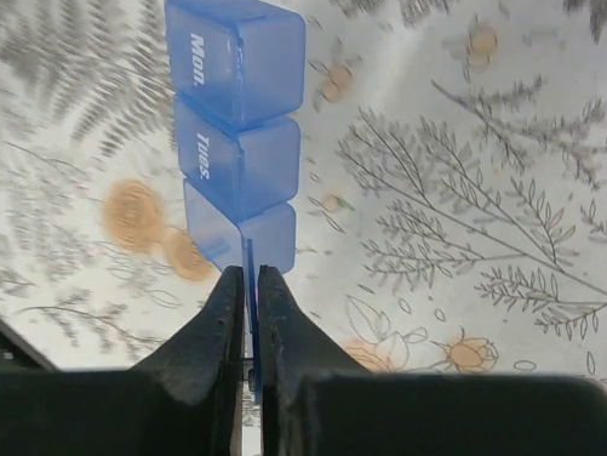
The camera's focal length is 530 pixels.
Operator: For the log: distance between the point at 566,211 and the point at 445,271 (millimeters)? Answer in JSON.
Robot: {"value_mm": 54}
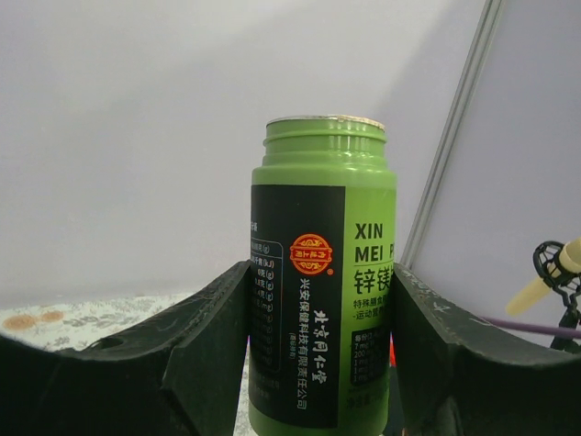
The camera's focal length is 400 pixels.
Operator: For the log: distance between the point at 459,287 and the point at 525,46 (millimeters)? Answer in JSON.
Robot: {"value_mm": 585}
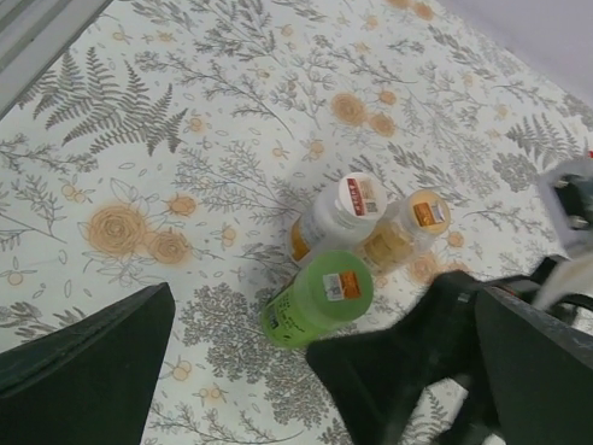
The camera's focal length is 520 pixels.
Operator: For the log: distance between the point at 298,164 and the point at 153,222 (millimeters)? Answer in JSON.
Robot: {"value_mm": 147}
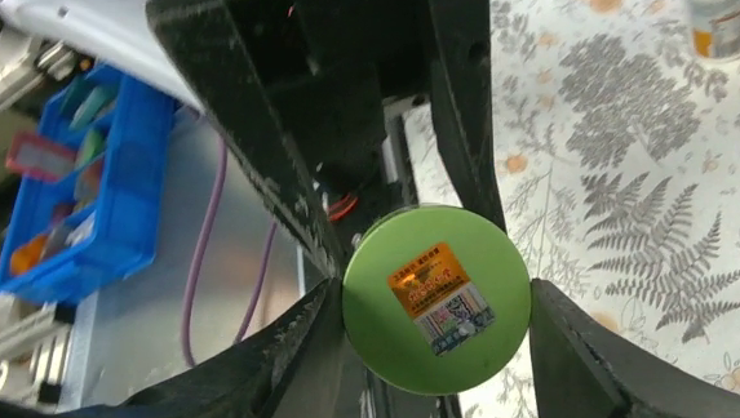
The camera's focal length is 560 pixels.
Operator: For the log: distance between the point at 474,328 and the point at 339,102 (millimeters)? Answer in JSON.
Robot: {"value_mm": 107}
